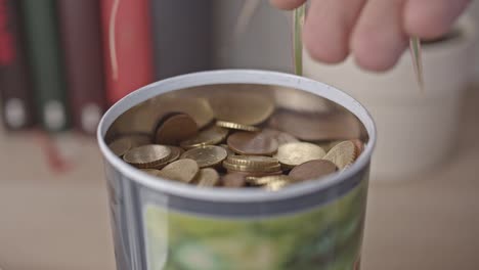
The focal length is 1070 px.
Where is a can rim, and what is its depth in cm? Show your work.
Pixel: (235, 80)
Opposite edges: (96, 135), (375, 131)
Size in the image = √((375 - 96)² + (135 - 131)²) = 279 px
Real size ≈ 10.5 cm
Distance = focal length × real size / size in the image = 1070 × 10.5 / 279 = 40.3 cm
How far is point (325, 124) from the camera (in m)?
0.435
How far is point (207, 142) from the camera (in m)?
0.442
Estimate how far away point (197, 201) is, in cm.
35.3
